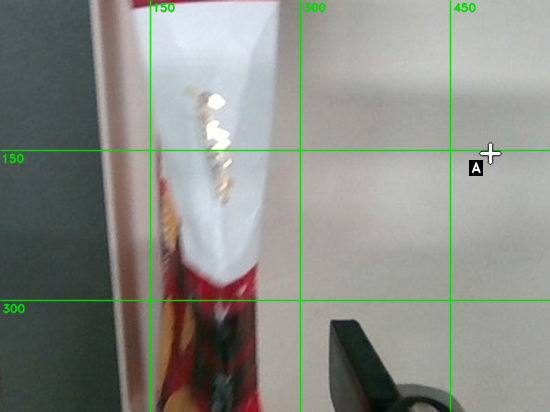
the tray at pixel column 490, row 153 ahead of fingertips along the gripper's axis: 9.9 centimeters
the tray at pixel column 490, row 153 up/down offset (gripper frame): 3.3 centimeters up
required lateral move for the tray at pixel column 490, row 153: right
